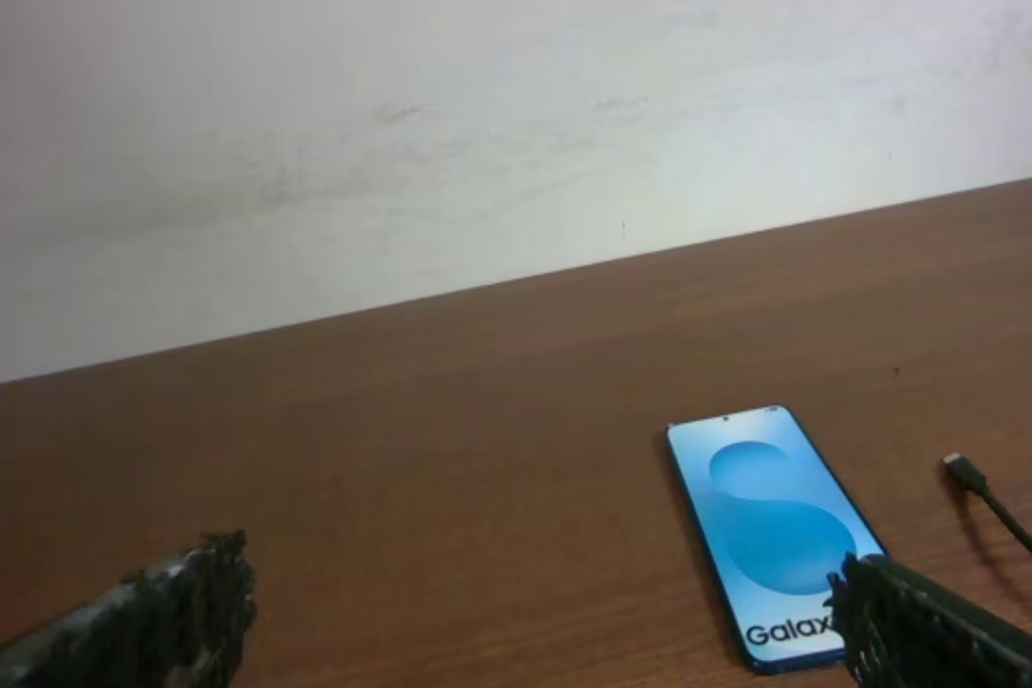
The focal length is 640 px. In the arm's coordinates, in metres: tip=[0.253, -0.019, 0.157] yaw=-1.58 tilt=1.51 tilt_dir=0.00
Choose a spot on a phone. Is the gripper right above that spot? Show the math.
Phone: at (783, 524)
Spot straight below the gripper: below the picture
Gap right in the picture ≈ 0.082 m
Gap up in the picture ≈ 0.160 m
Picture right, in the arm's axes = (cos(yaw), sin(yaw)) = (cos(-1.58), sin(-1.58)) = (-0.009, -1.000)
Picture up, in the arm's axes = (-sin(yaw), cos(yaw)) = (1.000, -0.009)
Move = gap right × picture right + gap up × picture up = 0.082 × (-0.009, -1.000) + 0.160 × (1.000, -0.009) = (0.159, -0.083) m
New position = tip + move = (0.253, -0.019) + (0.159, -0.083) = (0.412, -0.102) m
Length of the move = √(0.159² + (-0.083)²) = 0.179 m
Lined up (within 0.02 m)? 0.179 ≥ 0.02, so no
